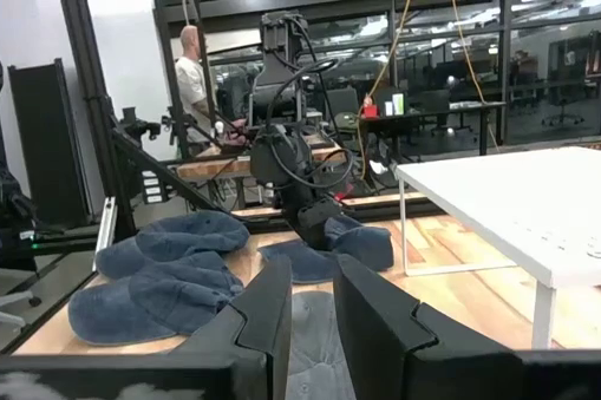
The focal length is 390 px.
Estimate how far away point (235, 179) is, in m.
1.950
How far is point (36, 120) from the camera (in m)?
3.547
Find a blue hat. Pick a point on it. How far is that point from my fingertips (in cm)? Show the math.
Where the fingertips would meet: pixel (321, 274), depth ≈ 10.9 cm
Blue hat: pixel (148, 307), depth ≈ 45.9 cm
Forward = object depth − fingertip depth = 45.9 − 10.9 = 35.0 cm
Right of the fingertips ≈ -17.3 cm
Down from the fingertips ≈ 10.0 cm
Total distance = √(forward² + right² + down²) = √(35.0² + (-17.3)² + 10.0²) = 40.3 cm
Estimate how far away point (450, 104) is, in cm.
472.7
